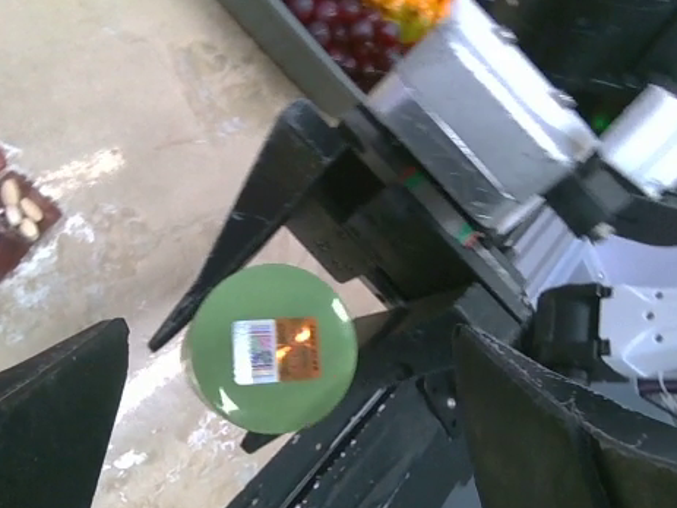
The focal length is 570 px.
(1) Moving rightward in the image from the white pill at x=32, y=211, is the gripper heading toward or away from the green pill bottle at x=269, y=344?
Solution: Toward
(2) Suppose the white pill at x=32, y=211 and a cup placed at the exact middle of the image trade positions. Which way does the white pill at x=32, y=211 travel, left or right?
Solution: Right
